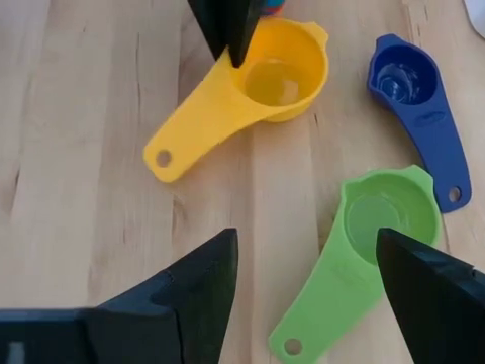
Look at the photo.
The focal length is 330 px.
<question>When the green measuring cup located at 388,197 and the yellow measuring cup located at 267,90 are slid together sideways, which edge of the green measuring cup located at 388,197 makes contact, right or left?</question>
<answer>left</answer>
<question>If motion from the yellow measuring cup located at 267,90's position to the dark blue cup located at 403,81's position continued one more equal step, would it end up to the left or right of the dark blue cup located at 403,81?</question>
<answer>right</answer>
<question>Seen from the camera, to align the gripper with the dark blue cup located at 403,81, should I move the gripper right or left?</question>
<answer>right</answer>
<question>Which of the yellow measuring cup located at 267,90 or the green measuring cup located at 388,197 survives longer if the picture is cropped upward from its bottom?</question>
<answer>the yellow measuring cup</answer>
<question>Without any mirroring error, which side of the gripper does the green measuring cup located at 388,197 show up on in the camera image, right or left?</question>
<answer>right</answer>
